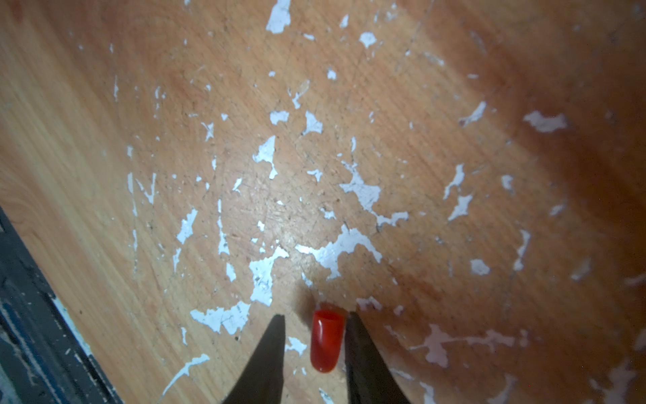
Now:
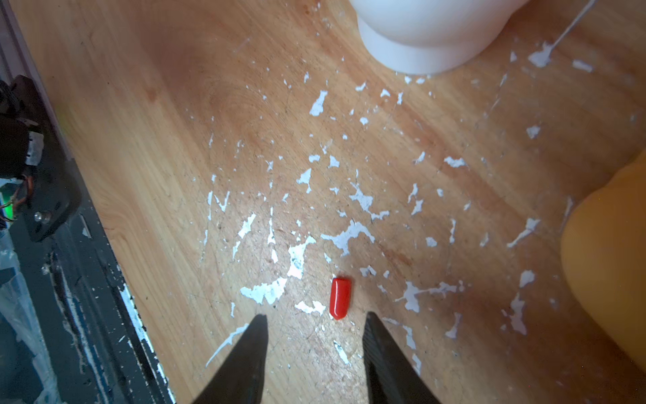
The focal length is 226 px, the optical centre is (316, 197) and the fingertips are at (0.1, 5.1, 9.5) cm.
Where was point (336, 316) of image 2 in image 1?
[320, 369]
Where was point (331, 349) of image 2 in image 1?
[316, 397]
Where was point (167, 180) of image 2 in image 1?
[69, 154]
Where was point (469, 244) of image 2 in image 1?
[549, 275]
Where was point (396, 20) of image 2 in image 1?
out of view
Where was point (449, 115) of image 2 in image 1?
[550, 16]
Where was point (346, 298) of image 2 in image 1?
[334, 344]
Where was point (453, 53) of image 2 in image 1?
out of view
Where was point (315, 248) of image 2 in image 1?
[288, 265]
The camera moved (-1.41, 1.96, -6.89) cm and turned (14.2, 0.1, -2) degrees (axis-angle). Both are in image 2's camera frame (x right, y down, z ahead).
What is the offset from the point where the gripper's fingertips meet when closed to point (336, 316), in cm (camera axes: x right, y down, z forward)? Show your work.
In image 1: (320, 369)
Lens distortion: small
Without the rotation = (320, 369) rotated by (-14.2, -0.1, 2) degrees = (312, 481)
Parallax in y = 481 - 316 = 165 px
Pixels from centre = 481 - 197 = 284 px
Depth = (focal length · move down - pixels from centre · move ahead) / parallax = (226 · 1.96 - 284 · (-6.89)) / 165 = (442.96 - (-1956.76)) / 165 = 2399.72 / 165 = 14.5 cm
Right of the camera ≈ 1.3 cm
Down from the camera ≈ 7.1 cm
From the fingertips = (right, down, depth) - fingertips = (1.3, 7.1, 14.5) - (0.1, 5.1, 9.5) = (1.2, 2.0, 5.0) cm
Between the fingers? no
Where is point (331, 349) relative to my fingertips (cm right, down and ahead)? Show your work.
In image 1: (316, 397)
Lens distortion: small
Without the rotation = (316, 397) rotated by (-14.2, -0.1, 2) degrees = (305, 528)
Parallax in y = 528 - 349 = 179 px
Pixels from centre = 528 - 197 = 331 px
Depth = (focal length · move down - pixels from centre · move ahead) / parallax = (226 · 1.96 - 331 · (-6.89)) / 179 = (442.96 - (-2280.59)) / 179 = 2723.55 / 179 = 15.2 cm
Right of the camera ≈ 1.1 cm
Down from the camera ≈ 9.6 cm
From the fingertips = (right, down, depth) - fingertips = (1.1, 9.6, 15.2) - (0.1, 5.1, 9.5) = (1.0, 4.5, 5.7) cm
Between the fingers? no
